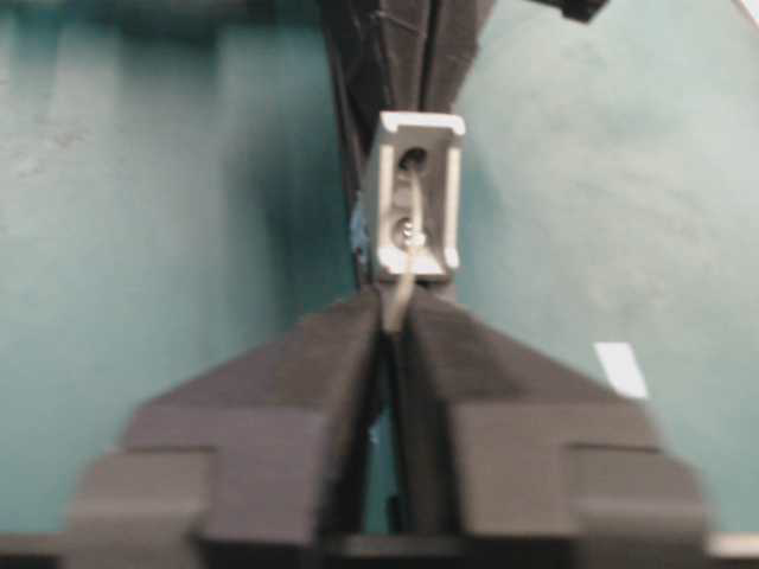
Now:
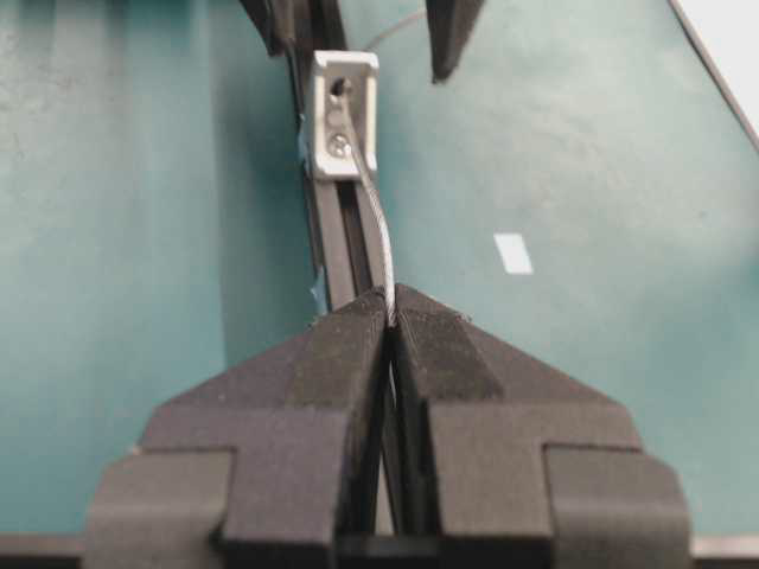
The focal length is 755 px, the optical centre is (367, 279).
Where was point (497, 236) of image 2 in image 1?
[599, 346]
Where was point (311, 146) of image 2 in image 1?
[371, 233]
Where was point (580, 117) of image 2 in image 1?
[687, 191]
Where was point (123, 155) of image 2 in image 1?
[130, 232]
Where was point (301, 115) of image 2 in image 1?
[358, 192]
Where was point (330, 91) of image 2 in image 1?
[398, 163]
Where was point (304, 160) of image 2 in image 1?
[359, 250]
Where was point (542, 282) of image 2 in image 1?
[658, 408]
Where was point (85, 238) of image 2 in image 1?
[74, 343]
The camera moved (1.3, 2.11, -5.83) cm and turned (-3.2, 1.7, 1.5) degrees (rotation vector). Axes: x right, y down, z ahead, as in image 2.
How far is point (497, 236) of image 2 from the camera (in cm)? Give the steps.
Match in image 1: (599, 346)
Lens distortion: small
Corrected for the turn = (599, 346) rotated by (3.2, -1.7, -1.5) degrees = (575, 298)
Disparity in x = 575 − 497 = 78 px
Pixels from centre = 575 − 367 = 208 px
Depth = (focal length × move right − pixels from centre × move ahead) / disparity = (755 × 1.3 − 208 × (-5.83)) / 78 = (981.5 − (-1212.64)) / 78 = 2194.14 / 78 = 28.1 cm
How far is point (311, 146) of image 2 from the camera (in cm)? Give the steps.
Match in image 1: (371, 233)
Lens distortion: small
Corrected for the turn = (371, 233) rotated by (3.2, -1.7, -1.5) degrees = (347, 191)
Disparity in y = 191 − 146 = 45 px
Pixels from centre = 191 − 279 = -88 px
Depth = (focal length × move down − pixels from centre × move ahead) / disparity = (755 × 2.11 − (-88) × (-5.83)) / 45 = (1593.05 − 513.04) / 45 = 1080.01 / 45 = 24.0 cm
